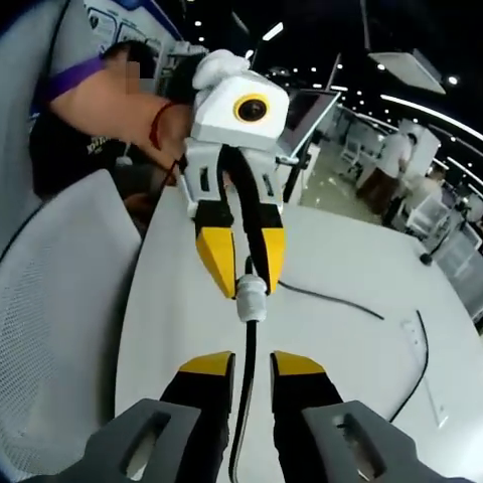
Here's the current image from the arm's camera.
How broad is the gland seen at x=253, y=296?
2 cm

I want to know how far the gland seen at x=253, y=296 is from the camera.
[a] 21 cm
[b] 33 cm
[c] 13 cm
c

